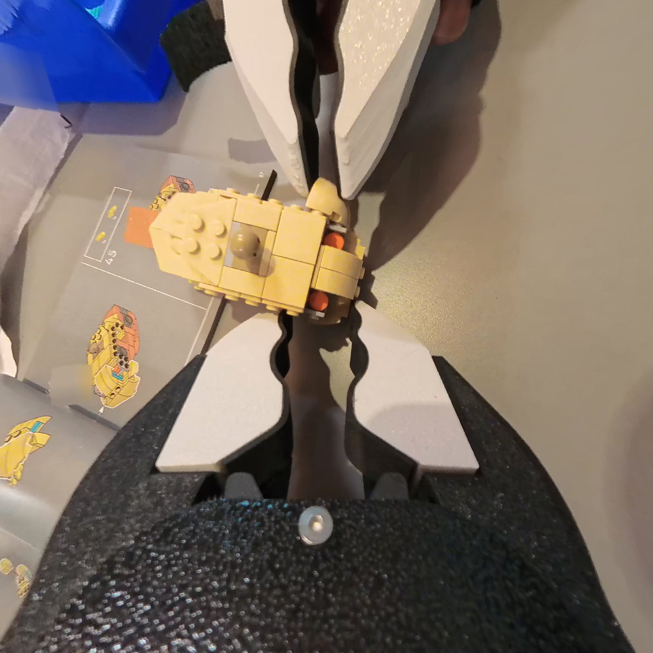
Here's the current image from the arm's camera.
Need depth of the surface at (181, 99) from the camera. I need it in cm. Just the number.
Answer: 21.1
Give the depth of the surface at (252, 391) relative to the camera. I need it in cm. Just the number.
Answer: 7.9
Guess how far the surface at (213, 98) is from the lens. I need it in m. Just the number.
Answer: 0.203
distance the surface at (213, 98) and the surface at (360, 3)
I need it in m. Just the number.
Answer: 0.167
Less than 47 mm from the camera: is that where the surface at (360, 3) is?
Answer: no
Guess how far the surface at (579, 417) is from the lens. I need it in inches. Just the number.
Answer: 4.7
